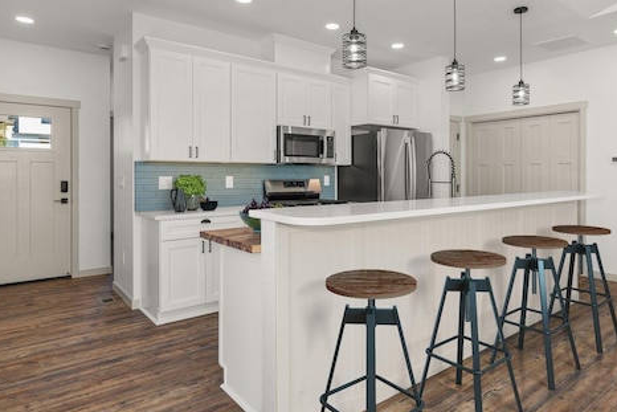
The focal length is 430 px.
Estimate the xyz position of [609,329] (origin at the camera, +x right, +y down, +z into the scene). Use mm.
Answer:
(2308, 939, 3216)

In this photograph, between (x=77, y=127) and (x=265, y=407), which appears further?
(x=77, y=127)

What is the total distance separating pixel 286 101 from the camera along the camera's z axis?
445 cm

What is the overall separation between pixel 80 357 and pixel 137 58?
2462 mm

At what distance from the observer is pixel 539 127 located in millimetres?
5260

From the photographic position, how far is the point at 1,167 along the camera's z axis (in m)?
4.74

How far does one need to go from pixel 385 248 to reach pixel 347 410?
81cm

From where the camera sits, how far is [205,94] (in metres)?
3.92

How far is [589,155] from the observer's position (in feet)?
15.5

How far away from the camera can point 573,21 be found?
381 cm

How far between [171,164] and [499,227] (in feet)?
9.70

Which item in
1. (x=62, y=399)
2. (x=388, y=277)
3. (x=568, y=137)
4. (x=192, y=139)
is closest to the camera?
(x=388, y=277)

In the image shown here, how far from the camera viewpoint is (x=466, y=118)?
6.11 m

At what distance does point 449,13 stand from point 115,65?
3282mm

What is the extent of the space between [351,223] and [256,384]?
3.01 ft

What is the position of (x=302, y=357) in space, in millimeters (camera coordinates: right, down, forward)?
(-22, 685, 2021)

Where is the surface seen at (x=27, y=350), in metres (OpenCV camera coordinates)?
(-1.92, 0.98, 3.15)

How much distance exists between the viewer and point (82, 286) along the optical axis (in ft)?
15.7

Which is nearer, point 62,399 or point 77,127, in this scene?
point 62,399

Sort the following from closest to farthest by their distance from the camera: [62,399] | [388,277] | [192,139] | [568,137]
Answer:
[388,277] → [62,399] → [192,139] → [568,137]

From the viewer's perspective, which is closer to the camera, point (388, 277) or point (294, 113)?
point (388, 277)

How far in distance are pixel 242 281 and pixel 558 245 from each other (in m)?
1.88

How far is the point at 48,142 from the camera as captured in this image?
494 centimetres
